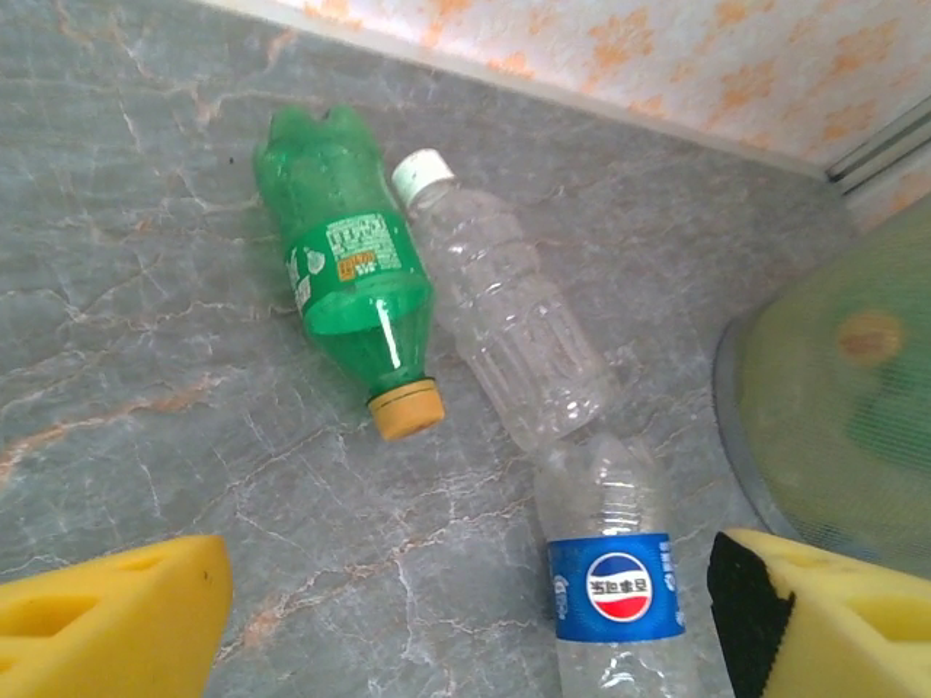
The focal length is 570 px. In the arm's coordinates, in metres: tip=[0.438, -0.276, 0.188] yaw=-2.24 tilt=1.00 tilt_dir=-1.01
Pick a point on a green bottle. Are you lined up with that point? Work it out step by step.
Green bottle: at (351, 284)
Where the gripper would land if lowered straight down: (280, 607)
Offset right in the image ≈ 0.004 m
Offset up in the image ≈ 0.124 m
Image right, in the arm's axes = (cos(yaw), sin(yaw)) = (cos(-2.24), sin(-2.24)) = (-0.620, -0.784)
Image up, in the arm's axes = (-sin(yaw), cos(yaw)) = (0.784, -0.620)
Move = offset right × image right + offset up × image up = 0.004 × (-0.620, -0.784) + 0.124 × (0.784, -0.620) = (0.095, -0.080) m
Target = tip + move = (0.438, -0.276) + (0.095, -0.080) = (0.533, -0.356) m
Length of the move = √(0.095² + (-0.080)²) = 0.124 m
Lined up (within 0.02 m)? 0.124 ≥ 0.02, so no
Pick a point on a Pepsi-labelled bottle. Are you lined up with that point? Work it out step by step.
Pepsi-labelled bottle: at (610, 582)
Where the gripper would land if lowered straight down: (280, 607)
Offset right in the image ≈ 0.123 m
Offset up in the image ≈ 0.009 m
Image right, in the arm's axes = (cos(yaw), sin(yaw)) = (cos(-2.24), sin(-2.24)) = (-0.620, -0.784)
Image up, in the arm's axes = (-sin(yaw), cos(yaw)) = (0.784, -0.620)
Move = offset right × image right + offset up × image up = 0.123 × (-0.620, -0.784) + 0.009 × (0.784, -0.620) = (-0.069, -0.102) m
Target = tip + move = (0.438, -0.276) + (-0.069, -0.102) = (0.369, -0.378) m
Length of the move = √((-0.069)² + (-0.102)²) = 0.123 m
Lined up (within 0.02 m)? 0.123 ≥ 0.02, so no
